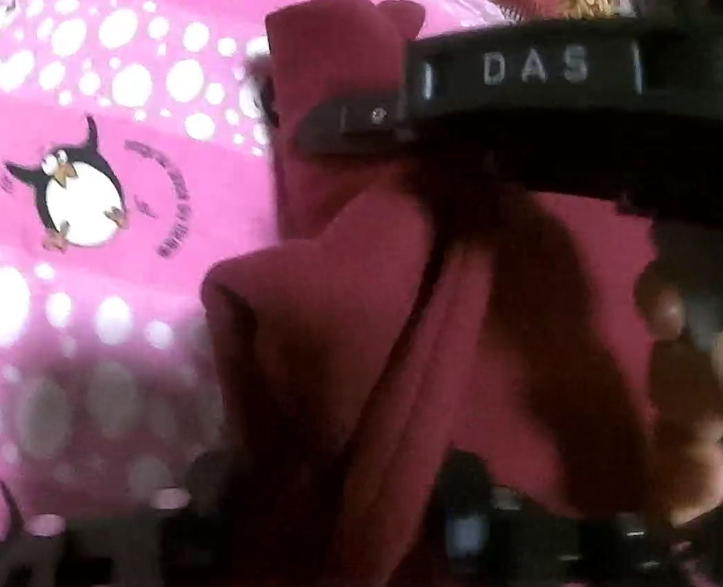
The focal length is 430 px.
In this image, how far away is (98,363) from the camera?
11.2cm

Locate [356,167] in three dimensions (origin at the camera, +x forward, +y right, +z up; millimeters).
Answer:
(136, -1, 41)

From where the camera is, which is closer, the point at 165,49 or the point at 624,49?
the point at 624,49

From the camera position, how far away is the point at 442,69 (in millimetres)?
103

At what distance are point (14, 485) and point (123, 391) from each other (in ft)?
0.154

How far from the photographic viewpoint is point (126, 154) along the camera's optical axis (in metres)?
0.144

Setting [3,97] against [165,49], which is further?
[165,49]

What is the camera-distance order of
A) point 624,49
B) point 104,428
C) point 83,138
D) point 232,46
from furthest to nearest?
1. point 232,46
2. point 83,138
3. point 104,428
4. point 624,49

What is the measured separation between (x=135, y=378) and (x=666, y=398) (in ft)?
0.490

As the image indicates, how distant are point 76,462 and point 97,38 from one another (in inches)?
7.04

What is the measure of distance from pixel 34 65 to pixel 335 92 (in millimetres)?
139

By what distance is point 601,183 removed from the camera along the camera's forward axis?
3.97 inches

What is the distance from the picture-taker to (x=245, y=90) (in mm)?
178

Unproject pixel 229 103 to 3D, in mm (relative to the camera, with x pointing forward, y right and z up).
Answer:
(173, -58, 86)

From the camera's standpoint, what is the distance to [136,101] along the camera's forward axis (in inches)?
5.98

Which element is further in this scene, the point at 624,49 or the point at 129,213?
the point at 129,213

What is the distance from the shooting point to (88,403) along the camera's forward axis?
0.347ft

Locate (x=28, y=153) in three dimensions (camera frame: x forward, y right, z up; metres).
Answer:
(0.121, -0.126, 0.055)

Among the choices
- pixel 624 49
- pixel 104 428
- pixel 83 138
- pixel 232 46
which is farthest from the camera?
pixel 232 46

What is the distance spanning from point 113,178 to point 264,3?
115mm

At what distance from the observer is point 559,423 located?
0.456 ft

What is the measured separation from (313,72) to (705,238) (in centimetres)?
13.8

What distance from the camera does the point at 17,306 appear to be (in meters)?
0.103
